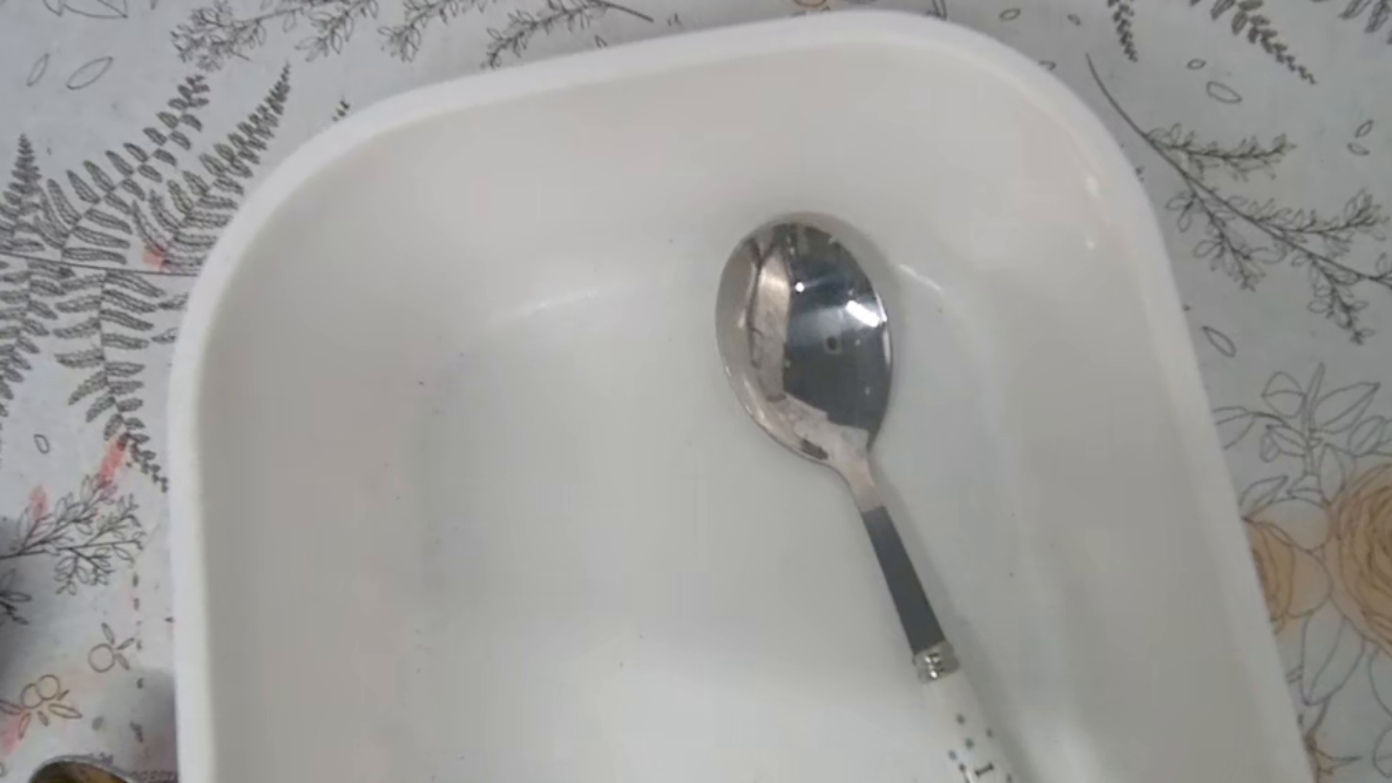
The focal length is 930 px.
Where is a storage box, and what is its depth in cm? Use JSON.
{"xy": [524, 519], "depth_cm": 20.5}
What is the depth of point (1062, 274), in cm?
17.3
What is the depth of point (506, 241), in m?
0.194
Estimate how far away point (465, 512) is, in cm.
20.6
